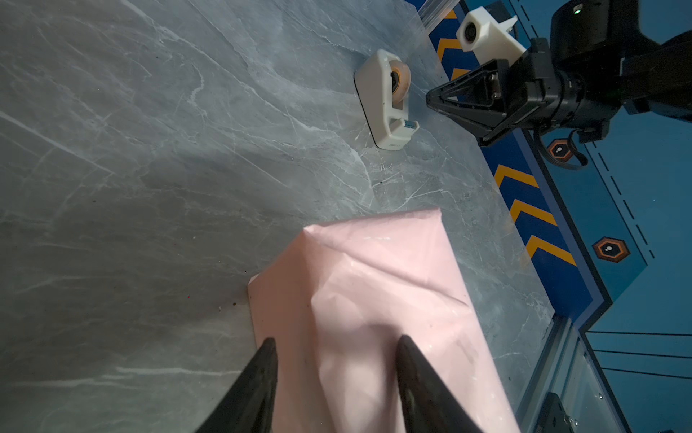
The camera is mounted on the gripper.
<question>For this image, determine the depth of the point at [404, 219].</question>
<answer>0.111 m</answer>
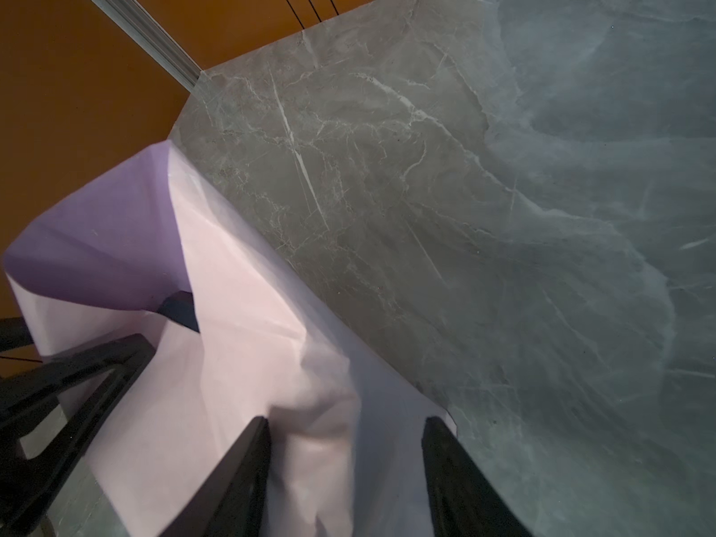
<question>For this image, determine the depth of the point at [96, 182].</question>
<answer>0.117 m</answer>
